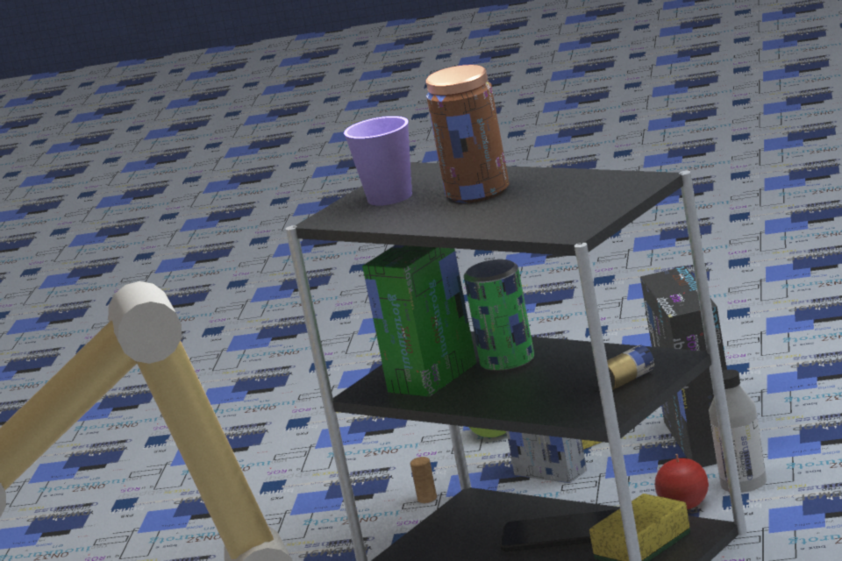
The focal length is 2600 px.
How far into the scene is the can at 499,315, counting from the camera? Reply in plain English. Its depth is about 307 centimetres.
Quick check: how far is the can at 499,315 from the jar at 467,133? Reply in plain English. approx 23 centimetres
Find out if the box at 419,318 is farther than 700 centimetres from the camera No.
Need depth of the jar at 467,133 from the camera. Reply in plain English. It's about 296 centimetres away.
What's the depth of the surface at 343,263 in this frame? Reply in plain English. 431 centimetres, roughly.
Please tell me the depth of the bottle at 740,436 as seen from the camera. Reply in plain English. It's about 319 centimetres away.
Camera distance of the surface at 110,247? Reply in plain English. Its depth is about 462 centimetres.
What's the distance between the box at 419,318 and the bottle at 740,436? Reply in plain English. Estimated: 45 centimetres.
